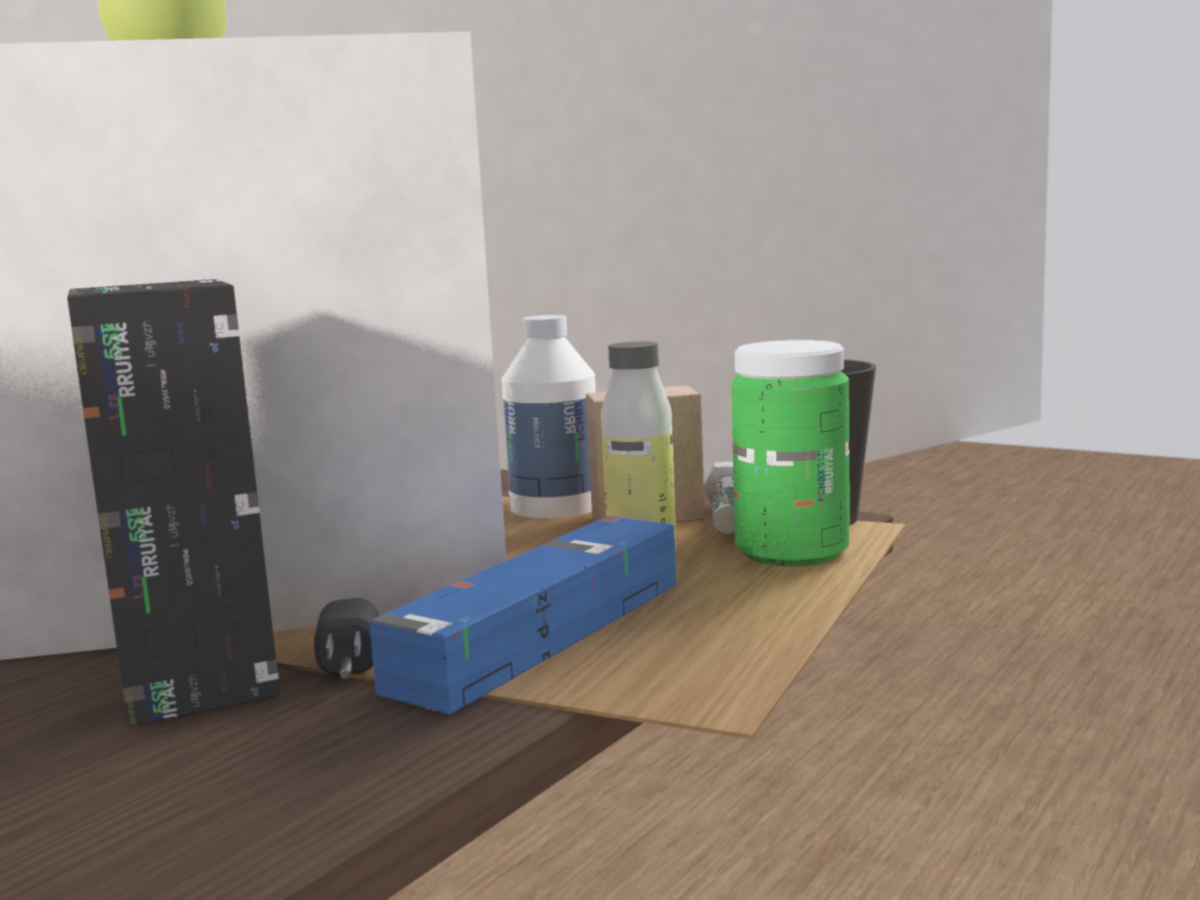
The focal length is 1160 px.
The bolt at (721, 495) and pixel (378, 347): which one is nearer to the camera?

Pixel (378, 347)

Less than 0.3 metres between the lens and the jar at (791, 452)? True or false?

False

does the bottle at (637, 437) exceed 0.4 metres in distance from the camera
True or false?

True

Tell which is farther away: pixel (863, 595) or pixel (257, 317).

Pixel (863, 595)

From this vantage point, how far off is pixel (637, 242)?

Approx. 4.016 metres

Compared with pixel (276, 568), is pixel (492, 797) farther from the camera? True or false?

False

How far is the bottle at (637, 437) away from the bolt at (721, 495)?

Approx. 0.103 metres

Distance of pixel (1, 287) from the lens?

Approx. 0.565 metres

